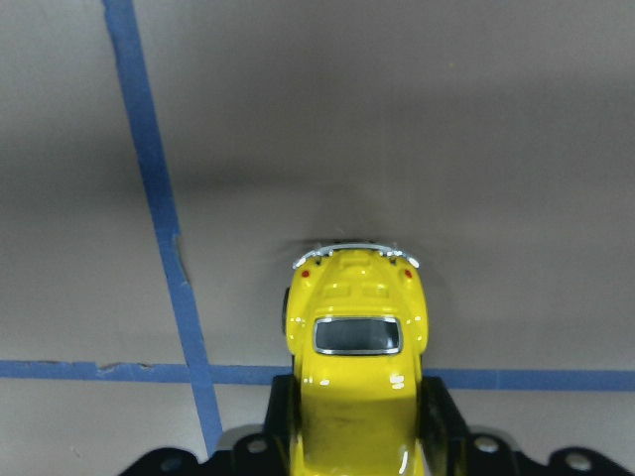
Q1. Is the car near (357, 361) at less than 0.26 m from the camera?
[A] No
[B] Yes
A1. B

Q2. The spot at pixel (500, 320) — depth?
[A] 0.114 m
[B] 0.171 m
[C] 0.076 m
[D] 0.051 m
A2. B

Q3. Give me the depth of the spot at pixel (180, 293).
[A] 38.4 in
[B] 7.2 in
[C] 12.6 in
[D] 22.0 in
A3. B

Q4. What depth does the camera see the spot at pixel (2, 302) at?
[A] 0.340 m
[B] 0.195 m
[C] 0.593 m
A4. B

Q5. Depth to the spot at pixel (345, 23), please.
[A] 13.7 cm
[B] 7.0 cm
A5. A

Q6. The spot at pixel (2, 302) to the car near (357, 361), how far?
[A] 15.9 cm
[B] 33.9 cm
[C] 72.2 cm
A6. A

